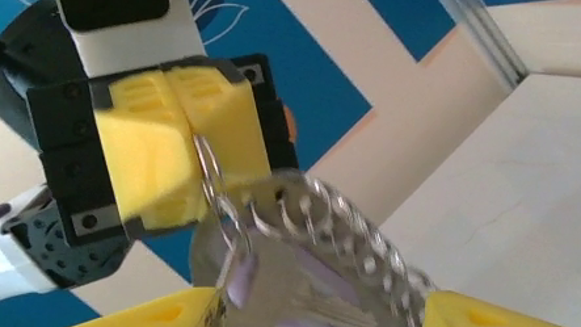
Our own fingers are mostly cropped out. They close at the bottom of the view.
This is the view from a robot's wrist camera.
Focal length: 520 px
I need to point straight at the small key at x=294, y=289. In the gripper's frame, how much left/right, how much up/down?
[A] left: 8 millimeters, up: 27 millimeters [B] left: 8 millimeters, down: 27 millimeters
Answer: [B] left: 8 millimeters, down: 27 millimeters
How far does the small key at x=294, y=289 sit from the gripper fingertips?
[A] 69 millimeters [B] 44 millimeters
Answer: [B] 44 millimeters
